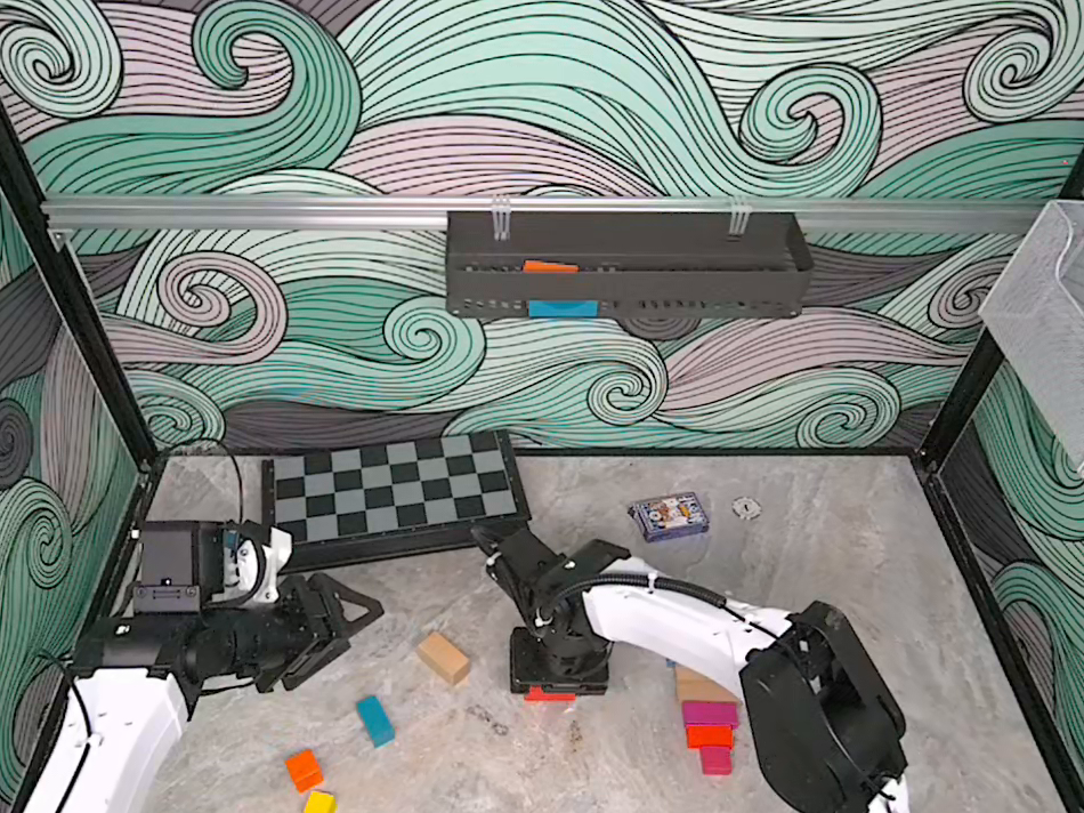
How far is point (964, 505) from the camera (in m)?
1.221
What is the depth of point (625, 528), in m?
1.152
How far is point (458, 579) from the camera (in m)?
1.098
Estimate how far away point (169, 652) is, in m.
0.553
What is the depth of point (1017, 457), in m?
1.091
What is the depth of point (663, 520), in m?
1.133
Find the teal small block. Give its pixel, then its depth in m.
(380, 727), 0.940 m
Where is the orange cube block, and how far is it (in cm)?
(304, 770), 89.6 cm
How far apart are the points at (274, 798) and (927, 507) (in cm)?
95.7
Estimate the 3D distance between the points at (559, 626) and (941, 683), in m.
0.549
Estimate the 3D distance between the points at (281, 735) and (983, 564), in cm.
97.3
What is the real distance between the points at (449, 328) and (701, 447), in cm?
43.0
